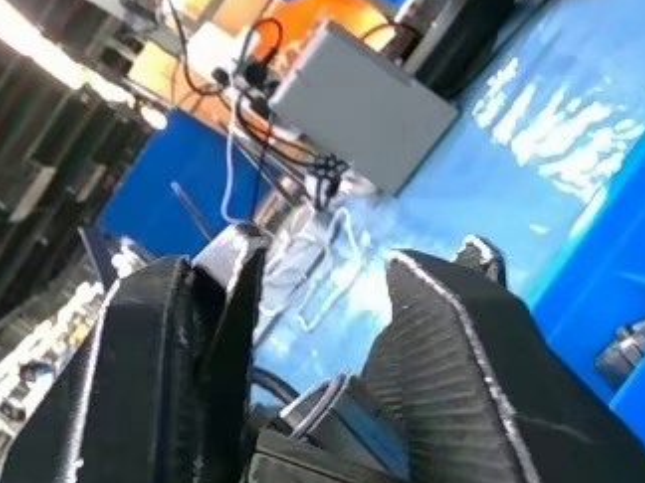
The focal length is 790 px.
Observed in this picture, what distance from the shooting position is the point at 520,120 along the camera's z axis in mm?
677

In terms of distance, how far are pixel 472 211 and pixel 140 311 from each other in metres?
0.578

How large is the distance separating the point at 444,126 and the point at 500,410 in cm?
81.5

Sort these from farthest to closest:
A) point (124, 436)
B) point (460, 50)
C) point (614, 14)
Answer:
1. point (460, 50)
2. point (614, 14)
3. point (124, 436)

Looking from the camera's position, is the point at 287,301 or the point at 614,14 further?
the point at 287,301

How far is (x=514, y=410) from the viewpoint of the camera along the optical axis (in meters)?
0.069

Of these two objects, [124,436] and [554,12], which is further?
[554,12]

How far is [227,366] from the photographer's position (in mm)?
88

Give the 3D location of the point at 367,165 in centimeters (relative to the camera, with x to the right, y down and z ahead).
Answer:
(4.7, -8.3, 87.3)

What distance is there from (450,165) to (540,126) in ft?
0.526

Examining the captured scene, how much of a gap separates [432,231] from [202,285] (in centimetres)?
61.5

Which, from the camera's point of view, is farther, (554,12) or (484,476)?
(554,12)

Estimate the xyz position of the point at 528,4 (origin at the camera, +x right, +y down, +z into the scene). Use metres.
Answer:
(0.224, -0.262, 0.898)

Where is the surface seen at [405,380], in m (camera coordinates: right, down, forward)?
(0.009, 0.016, 0.094)

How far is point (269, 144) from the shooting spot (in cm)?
109.8

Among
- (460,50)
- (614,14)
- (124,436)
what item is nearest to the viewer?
(124,436)

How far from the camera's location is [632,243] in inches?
12.39

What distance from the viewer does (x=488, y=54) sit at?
2.970 ft

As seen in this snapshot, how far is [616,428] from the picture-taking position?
70 millimetres

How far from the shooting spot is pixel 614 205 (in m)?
0.317

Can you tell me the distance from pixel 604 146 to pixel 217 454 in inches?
18.04

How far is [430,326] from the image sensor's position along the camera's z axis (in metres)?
0.085

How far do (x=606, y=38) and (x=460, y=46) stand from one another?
0.314 metres
